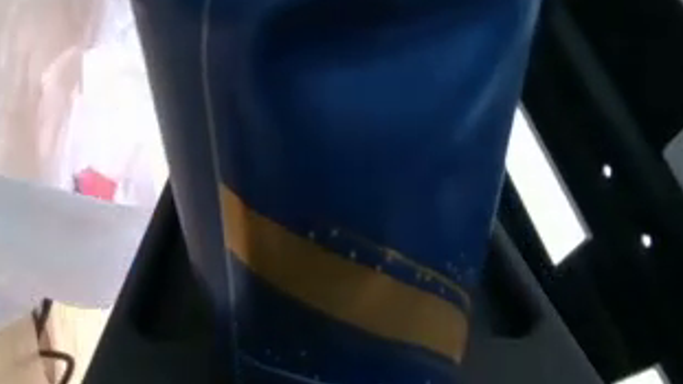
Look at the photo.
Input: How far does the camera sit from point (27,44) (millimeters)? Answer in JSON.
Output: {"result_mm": 333}
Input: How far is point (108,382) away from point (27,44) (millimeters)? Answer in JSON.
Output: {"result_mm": 306}
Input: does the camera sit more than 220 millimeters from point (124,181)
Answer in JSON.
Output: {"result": true}
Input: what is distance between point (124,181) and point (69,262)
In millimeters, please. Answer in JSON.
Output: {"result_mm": 118}
